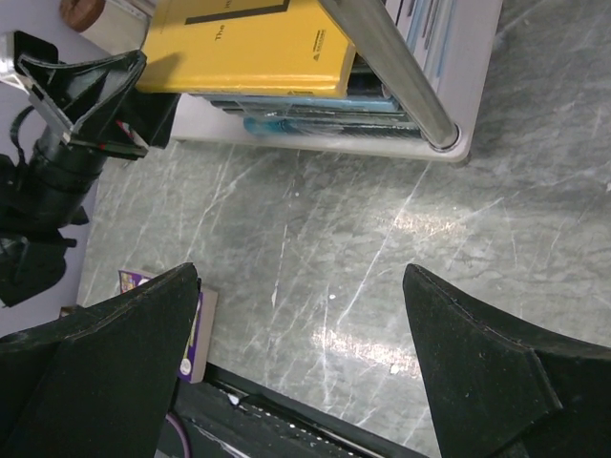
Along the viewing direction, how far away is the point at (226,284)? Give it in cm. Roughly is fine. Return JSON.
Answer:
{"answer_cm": 55}
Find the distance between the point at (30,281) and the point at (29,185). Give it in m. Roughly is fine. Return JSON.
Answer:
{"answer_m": 0.10}
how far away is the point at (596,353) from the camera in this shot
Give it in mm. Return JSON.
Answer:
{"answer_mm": 63}
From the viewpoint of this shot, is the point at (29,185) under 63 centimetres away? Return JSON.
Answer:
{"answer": true}
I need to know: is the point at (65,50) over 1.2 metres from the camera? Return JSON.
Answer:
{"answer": false}
